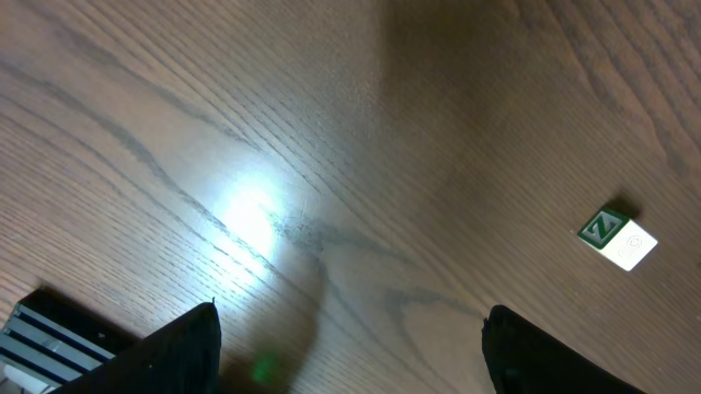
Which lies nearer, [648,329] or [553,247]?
[553,247]

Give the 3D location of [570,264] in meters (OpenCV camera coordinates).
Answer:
(0.179, 0.055, 0.291)

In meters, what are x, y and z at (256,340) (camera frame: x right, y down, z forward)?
(-0.083, 0.124, 0.306)

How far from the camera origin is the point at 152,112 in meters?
0.249

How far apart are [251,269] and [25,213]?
17.6cm

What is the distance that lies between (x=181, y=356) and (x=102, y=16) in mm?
254

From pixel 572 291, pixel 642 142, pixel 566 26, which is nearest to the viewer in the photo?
pixel 566 26

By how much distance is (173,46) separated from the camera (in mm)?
237

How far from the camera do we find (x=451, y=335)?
0.308 metres

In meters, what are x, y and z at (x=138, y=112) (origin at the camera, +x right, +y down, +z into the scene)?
(-0.152, -0.060, 0.249)

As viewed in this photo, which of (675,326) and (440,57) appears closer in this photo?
(440,57)

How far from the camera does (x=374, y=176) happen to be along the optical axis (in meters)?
0.266

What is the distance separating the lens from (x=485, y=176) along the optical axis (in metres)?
0.268

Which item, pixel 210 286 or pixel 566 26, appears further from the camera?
pixel 210 286

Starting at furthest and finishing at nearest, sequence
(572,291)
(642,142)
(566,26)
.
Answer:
1. (572,291)
2. (642,142)
3. (566,26)

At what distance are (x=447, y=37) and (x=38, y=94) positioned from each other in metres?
0.285

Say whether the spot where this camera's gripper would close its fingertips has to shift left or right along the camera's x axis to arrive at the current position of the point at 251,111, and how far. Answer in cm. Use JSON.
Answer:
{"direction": "left", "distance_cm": 7.1}

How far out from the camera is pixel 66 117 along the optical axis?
0.819 feet

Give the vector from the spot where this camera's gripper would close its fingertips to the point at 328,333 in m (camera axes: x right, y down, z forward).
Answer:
(-0.021, 0.083, 0.210)

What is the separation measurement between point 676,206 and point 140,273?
0.430 meters

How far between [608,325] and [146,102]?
0.414 m

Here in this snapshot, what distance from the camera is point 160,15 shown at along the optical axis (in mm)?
232

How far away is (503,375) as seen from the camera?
0.277ft

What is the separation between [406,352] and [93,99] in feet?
1.034

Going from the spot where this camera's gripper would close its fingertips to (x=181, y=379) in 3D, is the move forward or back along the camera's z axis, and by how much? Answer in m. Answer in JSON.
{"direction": "back", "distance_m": 0.018}

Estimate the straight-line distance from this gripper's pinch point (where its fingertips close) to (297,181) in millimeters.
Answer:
181

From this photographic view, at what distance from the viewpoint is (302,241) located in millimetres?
280
